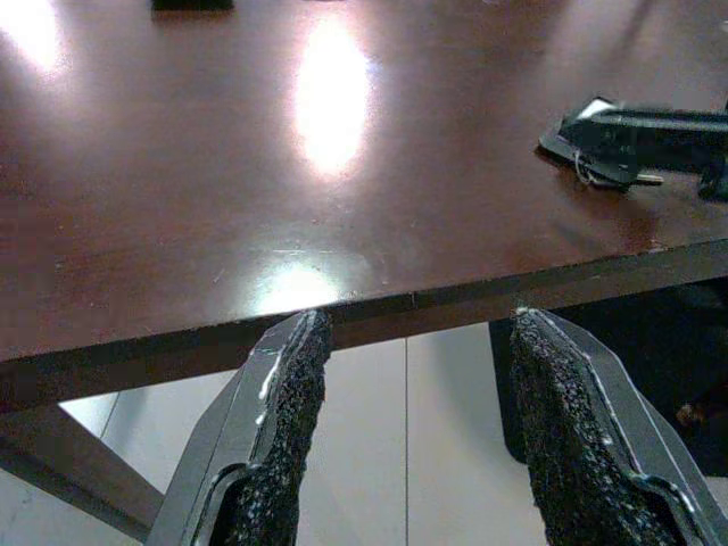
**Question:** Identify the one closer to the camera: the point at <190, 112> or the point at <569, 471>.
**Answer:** The point at <569, 471> is nearer the lens.

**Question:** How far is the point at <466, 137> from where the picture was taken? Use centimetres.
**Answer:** Its depth is about 25.8 cm.

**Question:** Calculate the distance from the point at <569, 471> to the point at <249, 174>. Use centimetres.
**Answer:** Estimated: 19.8 cm.

